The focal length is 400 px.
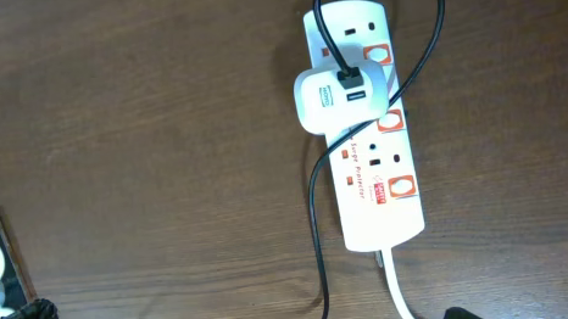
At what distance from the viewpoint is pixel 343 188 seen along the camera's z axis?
1.098ft

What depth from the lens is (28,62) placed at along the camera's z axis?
1.376ft

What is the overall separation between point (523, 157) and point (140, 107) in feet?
1.14

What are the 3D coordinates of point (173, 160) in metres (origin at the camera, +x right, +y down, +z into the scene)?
(-0.110, 0.001, 0.387)

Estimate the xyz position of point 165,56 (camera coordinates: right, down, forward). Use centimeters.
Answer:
(-11.9, -10.3, 39.2)

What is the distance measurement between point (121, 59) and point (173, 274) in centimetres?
22.7

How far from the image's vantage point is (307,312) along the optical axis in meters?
0.36

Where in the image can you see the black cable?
[323,264]

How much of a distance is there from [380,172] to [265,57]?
15.0 centimetres

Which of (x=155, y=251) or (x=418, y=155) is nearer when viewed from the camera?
(x=418, y=155)

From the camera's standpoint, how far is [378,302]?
1.157ft

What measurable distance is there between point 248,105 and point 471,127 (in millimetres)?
194

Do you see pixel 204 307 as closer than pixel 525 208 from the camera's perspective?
No

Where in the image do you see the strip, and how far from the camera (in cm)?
[378, 169], 32.9 cm

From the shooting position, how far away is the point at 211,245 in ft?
1.24

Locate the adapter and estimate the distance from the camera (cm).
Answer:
[335,99], 30.4 cm

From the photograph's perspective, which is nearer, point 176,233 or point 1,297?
point 176,233

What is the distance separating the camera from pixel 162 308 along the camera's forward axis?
1.264ft

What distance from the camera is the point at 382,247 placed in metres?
0.33

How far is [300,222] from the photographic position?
365mm
